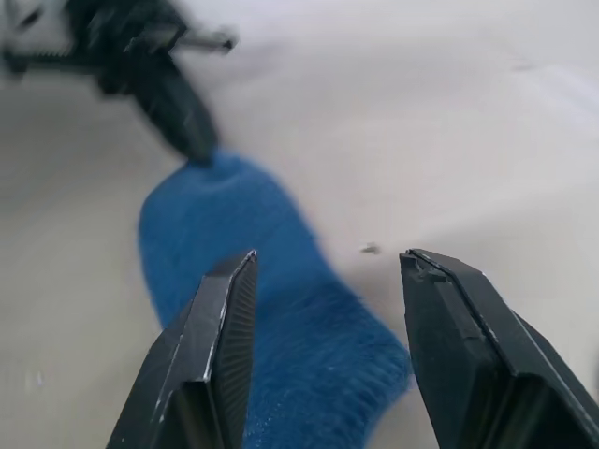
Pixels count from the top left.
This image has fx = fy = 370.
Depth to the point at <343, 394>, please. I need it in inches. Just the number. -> 4.8
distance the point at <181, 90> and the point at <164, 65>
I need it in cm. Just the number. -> 1.9
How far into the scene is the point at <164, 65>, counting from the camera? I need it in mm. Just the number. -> 198
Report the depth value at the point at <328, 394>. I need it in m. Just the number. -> 0.121
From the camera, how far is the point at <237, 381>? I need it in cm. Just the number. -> 7.2
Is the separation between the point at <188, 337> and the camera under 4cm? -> Nope
